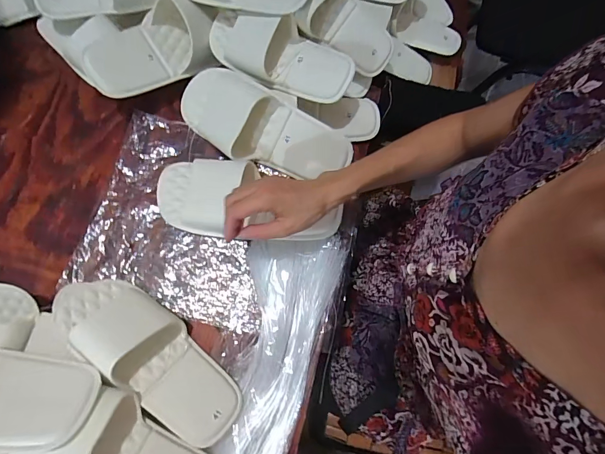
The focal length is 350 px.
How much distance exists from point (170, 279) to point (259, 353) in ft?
0.535

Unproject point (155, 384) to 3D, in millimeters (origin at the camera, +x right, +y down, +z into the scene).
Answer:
(-175, 188, 411)

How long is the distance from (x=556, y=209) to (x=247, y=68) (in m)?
0.472

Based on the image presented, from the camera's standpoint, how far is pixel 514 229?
22.7 centimetres

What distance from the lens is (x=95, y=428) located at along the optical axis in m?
0.349

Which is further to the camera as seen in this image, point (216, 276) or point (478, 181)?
point (216, 276)

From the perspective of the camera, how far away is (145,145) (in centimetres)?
54.8

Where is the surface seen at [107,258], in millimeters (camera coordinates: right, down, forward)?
(-277, 45, 491)

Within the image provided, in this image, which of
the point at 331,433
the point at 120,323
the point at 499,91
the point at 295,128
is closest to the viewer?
the point at 120,323

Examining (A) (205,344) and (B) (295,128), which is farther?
(B) (295,128)

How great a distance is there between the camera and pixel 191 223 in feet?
1.656

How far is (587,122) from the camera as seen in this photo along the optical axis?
0.237m

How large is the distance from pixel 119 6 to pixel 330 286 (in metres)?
0.561

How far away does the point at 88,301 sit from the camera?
1.431 feet

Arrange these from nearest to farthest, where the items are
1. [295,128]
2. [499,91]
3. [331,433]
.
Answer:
[295,128] → [331,433] → [499,91]

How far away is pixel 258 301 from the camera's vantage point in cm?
47.8

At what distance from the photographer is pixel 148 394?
1.324 feet

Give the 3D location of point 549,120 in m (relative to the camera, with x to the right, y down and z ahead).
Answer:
(0.186, -0.080, 0.261)

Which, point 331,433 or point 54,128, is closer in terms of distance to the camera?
point 54,128

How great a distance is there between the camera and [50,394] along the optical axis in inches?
14.09

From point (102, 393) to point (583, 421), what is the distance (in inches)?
16.84

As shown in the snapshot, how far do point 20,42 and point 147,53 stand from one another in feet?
0.960

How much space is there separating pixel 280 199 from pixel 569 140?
0.258 m
